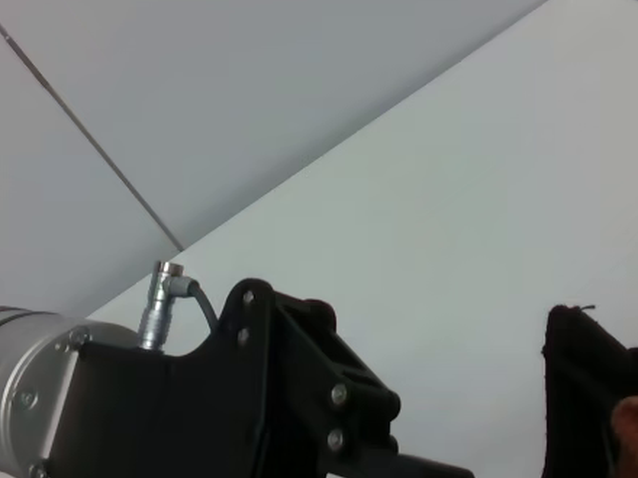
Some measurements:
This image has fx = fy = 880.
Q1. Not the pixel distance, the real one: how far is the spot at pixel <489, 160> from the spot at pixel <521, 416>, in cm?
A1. 22.3 cm.

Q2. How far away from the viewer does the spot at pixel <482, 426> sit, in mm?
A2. 447 mm.

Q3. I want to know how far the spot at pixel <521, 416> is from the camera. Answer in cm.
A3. 44.0 cm.

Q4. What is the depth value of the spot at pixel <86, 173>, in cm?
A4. 67.5 cm.

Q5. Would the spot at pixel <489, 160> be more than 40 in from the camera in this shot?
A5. No.

